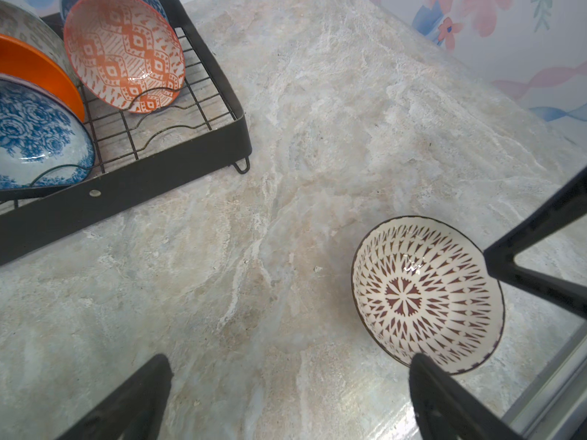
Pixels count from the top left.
In camera coordinates, the blue-floral white bowl near <13, 135> has a depth of 0.263 m.
The forward offset of the plain orange bowl near <32, 65> from the gripper's fingertips along the approach axis is 0.244 m.
Before approaching the plain orange bowl near <32, 65>, the arm must first move 0.266 m to the left and 0.114 m up.
The horizontal and vertical correction to target the blue-floral white bowl near <13, 135> is 0.292 m to the left and 0.052 m up.
